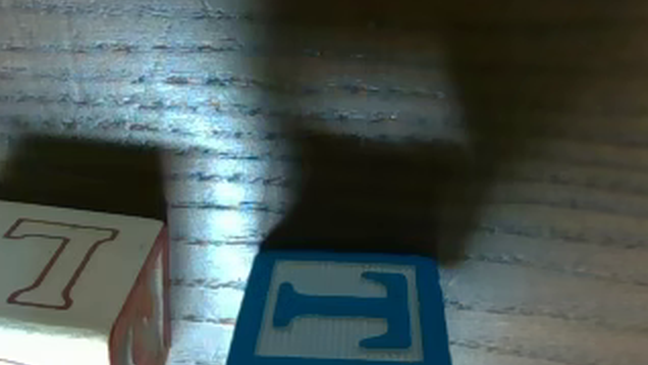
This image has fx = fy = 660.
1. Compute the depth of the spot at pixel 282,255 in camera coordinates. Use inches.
Approximately 4.2 inches
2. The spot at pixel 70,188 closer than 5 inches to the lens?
Yes
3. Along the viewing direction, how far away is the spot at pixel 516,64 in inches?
Approximately 3.7 inches
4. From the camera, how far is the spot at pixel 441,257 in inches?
Approximately 4.3 inches
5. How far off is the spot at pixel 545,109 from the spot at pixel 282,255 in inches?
Approximately 1.8 inches
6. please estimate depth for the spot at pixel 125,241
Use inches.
Approximately 4.1 inches
